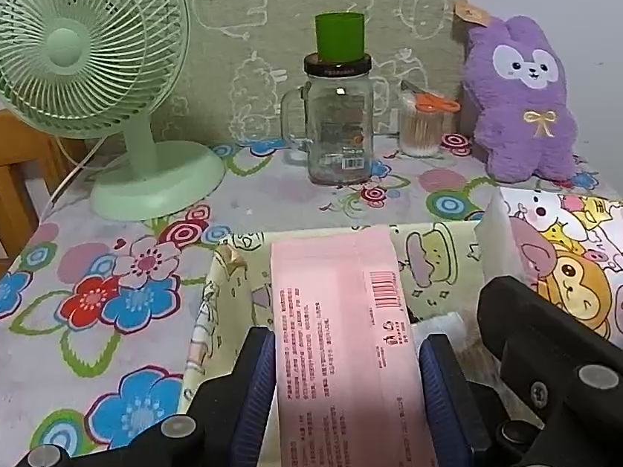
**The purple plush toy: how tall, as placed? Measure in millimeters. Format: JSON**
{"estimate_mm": 158}

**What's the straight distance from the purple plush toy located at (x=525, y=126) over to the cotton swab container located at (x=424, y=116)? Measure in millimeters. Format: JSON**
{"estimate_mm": 123}

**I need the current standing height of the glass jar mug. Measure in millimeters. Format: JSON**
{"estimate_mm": 131}

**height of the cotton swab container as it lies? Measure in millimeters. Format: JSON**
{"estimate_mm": 80}

